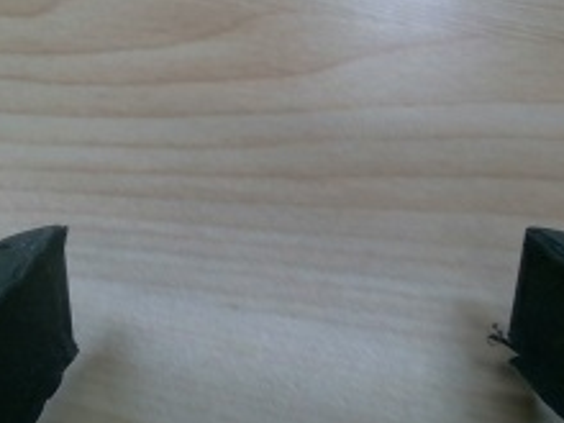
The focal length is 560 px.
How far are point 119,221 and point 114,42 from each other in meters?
0.056

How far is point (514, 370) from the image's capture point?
105mm

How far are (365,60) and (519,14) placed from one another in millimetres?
46

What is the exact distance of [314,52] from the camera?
5.73 inches

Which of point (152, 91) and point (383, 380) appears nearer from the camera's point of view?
point (383, 380)

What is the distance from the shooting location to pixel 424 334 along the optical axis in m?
0.108

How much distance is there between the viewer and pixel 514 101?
138 mm

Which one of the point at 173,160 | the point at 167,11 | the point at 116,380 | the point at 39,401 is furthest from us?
the point at 167,11

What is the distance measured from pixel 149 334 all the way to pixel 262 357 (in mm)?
22

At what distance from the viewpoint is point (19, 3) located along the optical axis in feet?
0.508

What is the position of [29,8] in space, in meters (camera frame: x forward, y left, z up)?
(0.154, 0.072, 0.057)

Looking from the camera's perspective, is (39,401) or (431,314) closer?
(39,401)

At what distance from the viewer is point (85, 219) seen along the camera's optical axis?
11.9 cm

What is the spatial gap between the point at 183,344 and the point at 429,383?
0.046m

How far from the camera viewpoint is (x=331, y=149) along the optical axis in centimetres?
13.0

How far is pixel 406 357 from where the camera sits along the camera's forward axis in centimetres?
10.6

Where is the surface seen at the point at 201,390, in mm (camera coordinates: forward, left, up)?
(102, 15, -33)

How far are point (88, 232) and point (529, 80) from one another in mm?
111

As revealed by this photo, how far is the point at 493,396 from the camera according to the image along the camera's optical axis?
0.103m

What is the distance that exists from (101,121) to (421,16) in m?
0.089

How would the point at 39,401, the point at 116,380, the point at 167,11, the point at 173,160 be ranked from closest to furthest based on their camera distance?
1. the point at 39,401
2. the point at 116,380
3. the point at 173,160
4. the point at 167,11

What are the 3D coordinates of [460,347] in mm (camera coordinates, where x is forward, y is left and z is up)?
(107, -33, -26)
